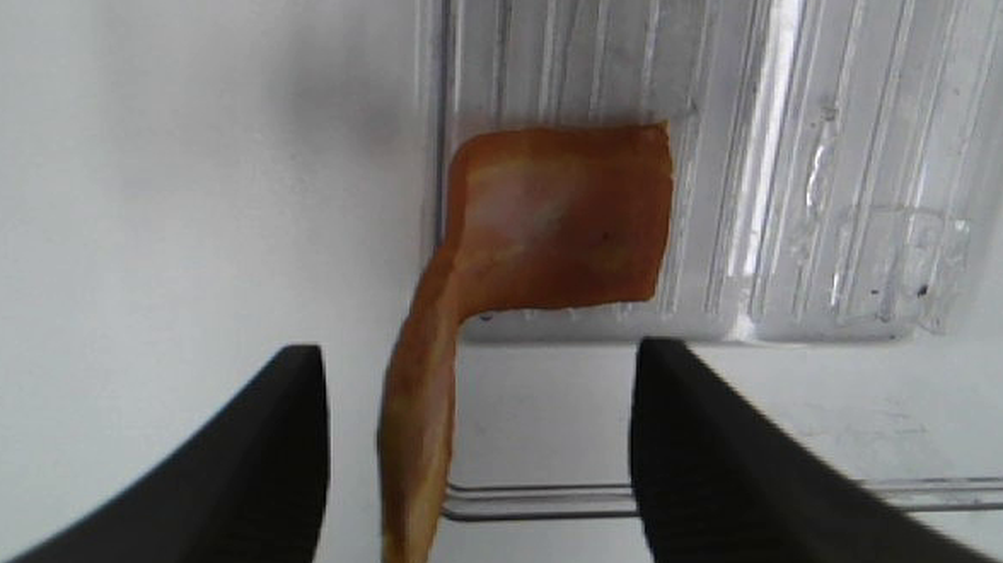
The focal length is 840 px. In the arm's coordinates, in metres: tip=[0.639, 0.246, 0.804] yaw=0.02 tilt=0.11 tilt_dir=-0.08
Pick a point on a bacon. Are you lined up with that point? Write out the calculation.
Bacon: pixel (556, 220)
Spot straight below the gripper: (436, 210)
Error right in the picture ≈ 0.027 m
Error up in the picture ≈ -0.003 m
Picture right, in the arm's axes = (cos(yaw), sin(yaw)) = (cos(0.02), sin(0.02)) = (1.000, 0.020)
Picture up, in the arm's axes = (-sin(yaw), cos(yaw)) = (-0.020, 1.000)
Move = error right * picture right + error up * picture up = 0.027 * (1.000, 0.020) + (-0.003) * (-0.020, 1.000) = (0.027, -0.002) m
Goal = tip + move = (0.639, 0.246) + (0.027, -0.002) = (0.666, 0.244) m
Distance to move = sqrt(0.027^2 + (-0.002)^2) = 0.027 m
Lined up (within 0.02 m)? 0.027 >= 0.02, so no
